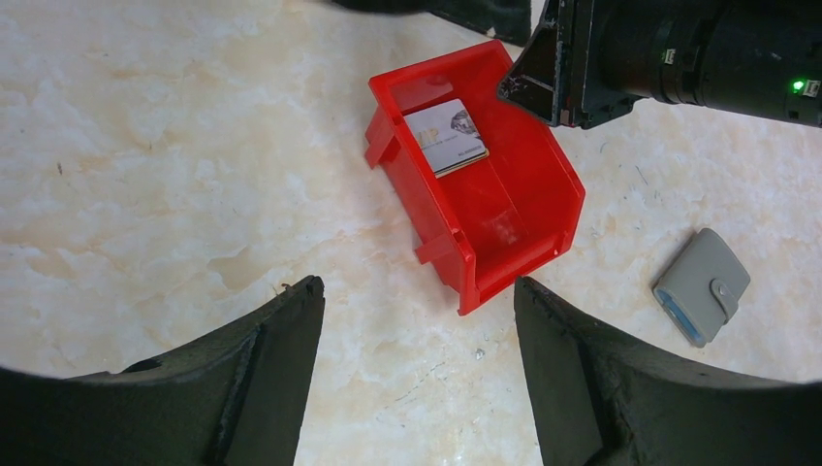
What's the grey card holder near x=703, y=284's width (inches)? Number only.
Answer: 3.2
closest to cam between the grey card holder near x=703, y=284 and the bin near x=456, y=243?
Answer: bin
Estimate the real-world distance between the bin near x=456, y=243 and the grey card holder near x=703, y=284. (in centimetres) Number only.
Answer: 30.6
